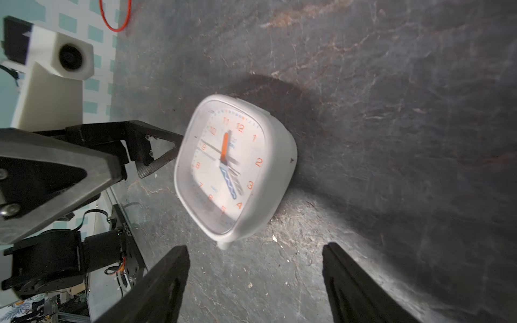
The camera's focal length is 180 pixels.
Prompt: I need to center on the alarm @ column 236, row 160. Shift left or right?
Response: From what I can see, left.

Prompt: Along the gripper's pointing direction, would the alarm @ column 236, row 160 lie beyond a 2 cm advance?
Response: Yep.

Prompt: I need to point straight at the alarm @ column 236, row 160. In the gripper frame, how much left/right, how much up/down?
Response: Shift 1.4 cm left and 2.8 cm up.

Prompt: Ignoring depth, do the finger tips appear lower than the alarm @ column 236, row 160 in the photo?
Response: Yep.

